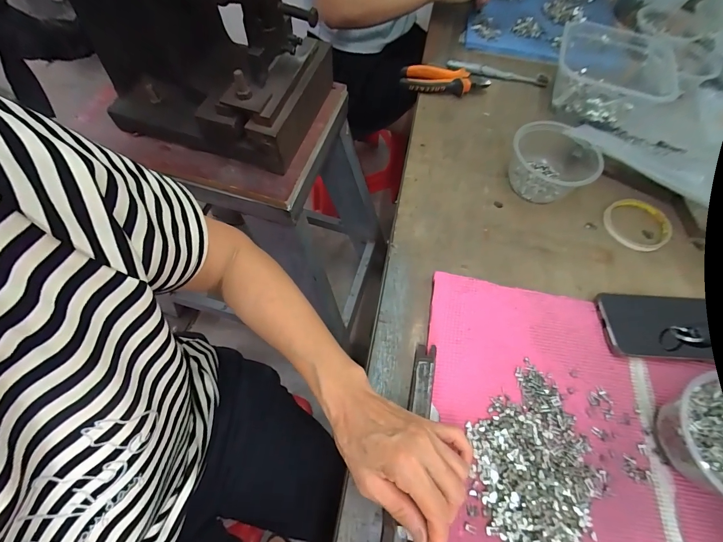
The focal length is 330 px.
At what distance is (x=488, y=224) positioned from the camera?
1.494 feet

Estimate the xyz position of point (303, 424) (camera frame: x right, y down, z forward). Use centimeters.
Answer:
(-8.9, 23.6, 51.4)

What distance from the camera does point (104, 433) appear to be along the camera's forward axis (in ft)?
0.710

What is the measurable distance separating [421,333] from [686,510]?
280 millimetres

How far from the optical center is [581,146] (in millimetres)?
487

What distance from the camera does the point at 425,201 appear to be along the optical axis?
462 mm

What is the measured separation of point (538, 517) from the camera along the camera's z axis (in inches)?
11.44

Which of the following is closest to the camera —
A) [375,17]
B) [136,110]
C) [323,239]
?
[136,110]

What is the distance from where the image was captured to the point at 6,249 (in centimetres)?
16.0

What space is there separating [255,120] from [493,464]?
1.616ft

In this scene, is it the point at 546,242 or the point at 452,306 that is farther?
the point at 546,242

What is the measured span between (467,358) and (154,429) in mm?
291

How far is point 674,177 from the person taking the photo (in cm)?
45.9

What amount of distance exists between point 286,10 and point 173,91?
0.225 metres

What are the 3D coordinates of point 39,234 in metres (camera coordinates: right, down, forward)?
(-0.164, -0.019, 0.171)

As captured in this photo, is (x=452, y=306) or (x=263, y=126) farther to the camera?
(x=263, y=126)

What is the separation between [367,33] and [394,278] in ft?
2.162

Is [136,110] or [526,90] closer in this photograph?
[136,110]

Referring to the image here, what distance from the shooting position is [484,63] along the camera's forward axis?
599mm

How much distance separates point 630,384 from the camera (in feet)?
1.156

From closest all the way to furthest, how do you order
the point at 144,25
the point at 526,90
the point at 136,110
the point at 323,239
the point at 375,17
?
1. the point at 144,25
2. the point at 136,110
3. the point at 526,90
4. the point at 375,17
5. the point at 323,239

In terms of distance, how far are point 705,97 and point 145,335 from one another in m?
0.900

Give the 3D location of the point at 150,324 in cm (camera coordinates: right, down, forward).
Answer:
(-14.6, 3.7, 23.1)
